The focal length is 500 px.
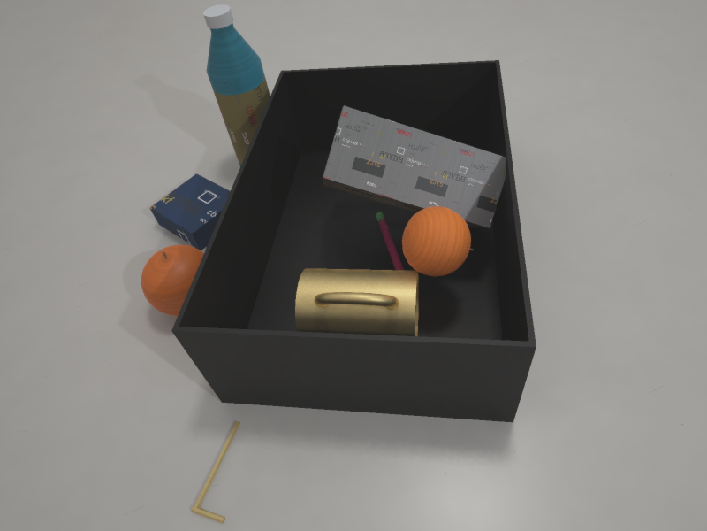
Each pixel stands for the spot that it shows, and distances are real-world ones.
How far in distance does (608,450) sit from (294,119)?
0.515m

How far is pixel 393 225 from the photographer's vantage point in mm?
583

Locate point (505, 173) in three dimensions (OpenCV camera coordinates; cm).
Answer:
(14.2, -8.7, 46.8)

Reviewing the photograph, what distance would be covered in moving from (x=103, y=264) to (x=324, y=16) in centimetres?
67.2

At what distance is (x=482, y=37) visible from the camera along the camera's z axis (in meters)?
0.859

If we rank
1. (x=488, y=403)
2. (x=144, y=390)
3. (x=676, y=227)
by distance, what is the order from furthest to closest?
(x=676, y=227), (x=144, y=390), (x=488, y=403)

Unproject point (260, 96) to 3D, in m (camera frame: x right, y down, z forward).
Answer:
(-0.112, -0.204, 0.601)

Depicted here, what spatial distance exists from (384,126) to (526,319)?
21.8cm

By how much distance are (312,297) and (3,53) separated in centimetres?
104.7

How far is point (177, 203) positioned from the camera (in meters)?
0.611

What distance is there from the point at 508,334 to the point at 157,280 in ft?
1.090

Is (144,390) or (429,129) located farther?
(429,129)

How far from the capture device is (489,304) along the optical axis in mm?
495

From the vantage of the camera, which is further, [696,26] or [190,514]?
[696,26]

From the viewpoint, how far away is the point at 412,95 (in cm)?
61.4

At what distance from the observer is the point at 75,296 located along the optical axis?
572 mm

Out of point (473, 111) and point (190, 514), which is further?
point (473, 111)

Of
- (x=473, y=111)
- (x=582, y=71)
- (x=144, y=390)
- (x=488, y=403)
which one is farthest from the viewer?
(x=582, y=71)

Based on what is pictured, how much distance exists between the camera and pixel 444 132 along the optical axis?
0.649 m

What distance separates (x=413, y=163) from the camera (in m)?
0.461

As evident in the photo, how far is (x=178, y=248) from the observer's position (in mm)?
508

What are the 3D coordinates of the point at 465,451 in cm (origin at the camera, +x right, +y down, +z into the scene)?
(9.1, 15.2, 40.8)

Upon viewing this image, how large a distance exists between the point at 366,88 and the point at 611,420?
17.59 inches
